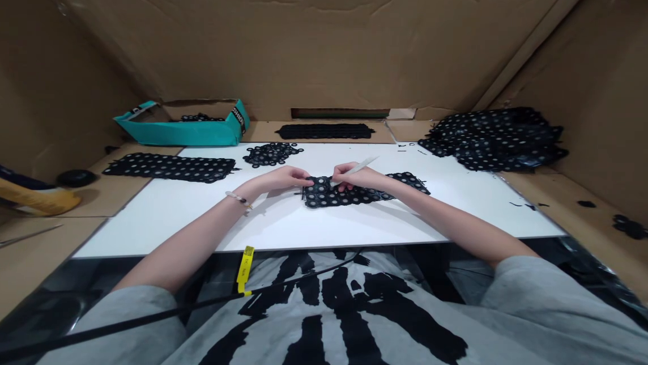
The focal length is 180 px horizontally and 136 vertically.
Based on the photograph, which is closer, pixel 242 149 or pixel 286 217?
pixel 286 217

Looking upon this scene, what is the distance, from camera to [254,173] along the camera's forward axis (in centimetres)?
46.8

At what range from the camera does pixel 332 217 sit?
35.6 centimetres

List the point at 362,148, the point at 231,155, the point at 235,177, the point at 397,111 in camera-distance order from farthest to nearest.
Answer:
the point at 397,111 > the point at 362,148 > the point at 231,155 > the point at 235,177

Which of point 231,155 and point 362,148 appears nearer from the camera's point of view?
point 231,155

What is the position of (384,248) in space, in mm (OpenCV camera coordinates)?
(145, 211, 438)

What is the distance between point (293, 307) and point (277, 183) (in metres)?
0.25

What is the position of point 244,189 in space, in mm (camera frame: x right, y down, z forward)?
(-138, 16, 317)

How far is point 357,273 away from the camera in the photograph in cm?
30.9

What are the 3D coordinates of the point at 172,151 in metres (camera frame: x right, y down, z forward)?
(-0.431, -0.116, 0.518)

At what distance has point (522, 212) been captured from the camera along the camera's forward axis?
383 millimetres

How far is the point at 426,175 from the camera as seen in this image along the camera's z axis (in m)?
0.47

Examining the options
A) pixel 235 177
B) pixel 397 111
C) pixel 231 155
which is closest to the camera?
pixel 235 177

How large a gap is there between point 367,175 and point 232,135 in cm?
40.8

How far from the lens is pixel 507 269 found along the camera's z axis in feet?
0.80

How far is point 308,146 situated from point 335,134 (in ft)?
0.36

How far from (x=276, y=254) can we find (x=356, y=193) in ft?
0.88

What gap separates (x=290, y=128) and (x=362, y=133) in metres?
0.24

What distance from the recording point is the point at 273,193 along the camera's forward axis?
0.41m

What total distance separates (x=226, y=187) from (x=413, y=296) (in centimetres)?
43.7

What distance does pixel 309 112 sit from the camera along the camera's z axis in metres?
0.68

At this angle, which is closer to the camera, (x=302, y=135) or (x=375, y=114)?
(x=302, y=135)

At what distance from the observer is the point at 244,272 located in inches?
6.33
